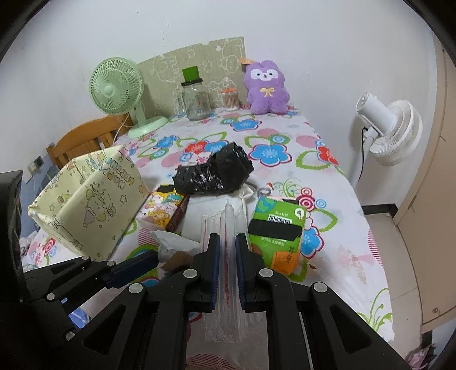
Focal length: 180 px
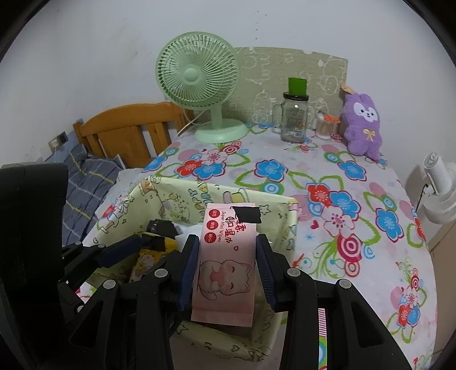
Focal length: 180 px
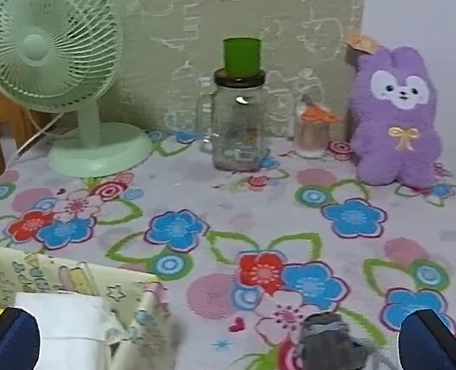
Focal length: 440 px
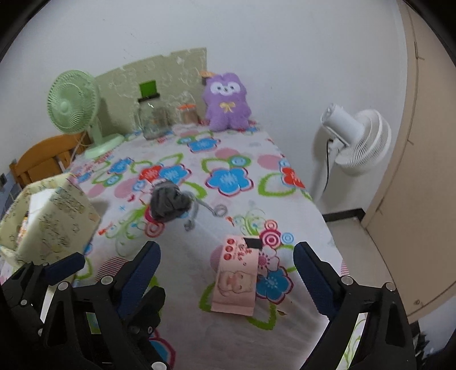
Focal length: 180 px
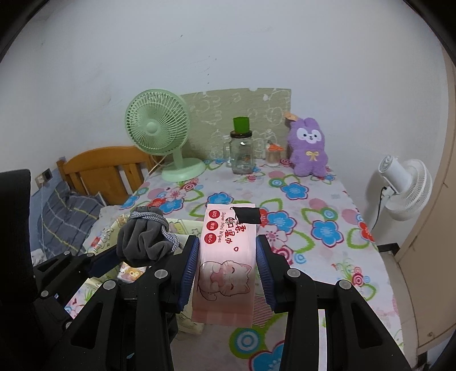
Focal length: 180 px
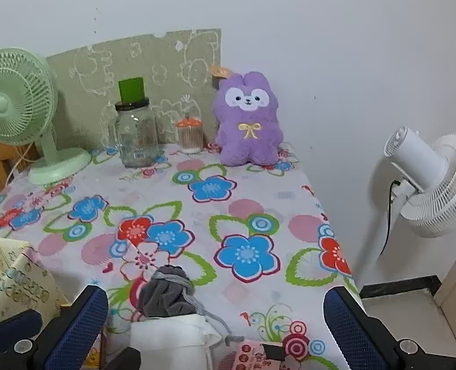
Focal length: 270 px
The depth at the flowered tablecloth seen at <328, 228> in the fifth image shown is 35.1 cm.
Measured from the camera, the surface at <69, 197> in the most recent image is 46.6 cm away.
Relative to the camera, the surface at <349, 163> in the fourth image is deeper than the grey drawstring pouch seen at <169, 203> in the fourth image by 27.5 cm.
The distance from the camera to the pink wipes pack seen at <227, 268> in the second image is 10.7 cm.
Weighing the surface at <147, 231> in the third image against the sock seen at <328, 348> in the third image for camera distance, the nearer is the sock seen at <328, 348> in the third image.
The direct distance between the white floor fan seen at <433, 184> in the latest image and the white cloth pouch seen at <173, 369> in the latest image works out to 65.9 cm.
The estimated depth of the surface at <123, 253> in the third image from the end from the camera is 19.4 cm.
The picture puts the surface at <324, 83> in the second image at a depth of 42.3 cm.
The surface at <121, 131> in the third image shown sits 72.4 cm from the camera.
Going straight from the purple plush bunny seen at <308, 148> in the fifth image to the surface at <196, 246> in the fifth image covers 53.8 cm.
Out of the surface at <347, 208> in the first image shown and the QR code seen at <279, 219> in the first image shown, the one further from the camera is the surface at <347, 208> in the first image shown.
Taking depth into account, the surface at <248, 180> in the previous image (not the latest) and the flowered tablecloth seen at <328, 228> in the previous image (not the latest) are 29.5 cm apart.
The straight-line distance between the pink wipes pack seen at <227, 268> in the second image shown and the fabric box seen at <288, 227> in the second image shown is 7.4 cm.
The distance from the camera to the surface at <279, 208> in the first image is 17.3 cm.
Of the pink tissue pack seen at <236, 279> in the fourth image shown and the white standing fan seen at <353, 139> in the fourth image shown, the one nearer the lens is the pink tissue pack.
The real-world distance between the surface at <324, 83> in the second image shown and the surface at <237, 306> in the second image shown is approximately 63.2 cm.
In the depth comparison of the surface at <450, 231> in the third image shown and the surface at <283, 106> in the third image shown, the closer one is the surface at <450, 231> in the third image shown.
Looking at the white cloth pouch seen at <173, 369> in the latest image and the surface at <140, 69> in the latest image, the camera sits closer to the white cloth pouch seen at <173, 369> in the latest image.
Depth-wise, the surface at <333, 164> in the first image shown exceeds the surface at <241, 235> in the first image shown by 15.0 cm.
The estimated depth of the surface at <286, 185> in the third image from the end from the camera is 28.3 cm.
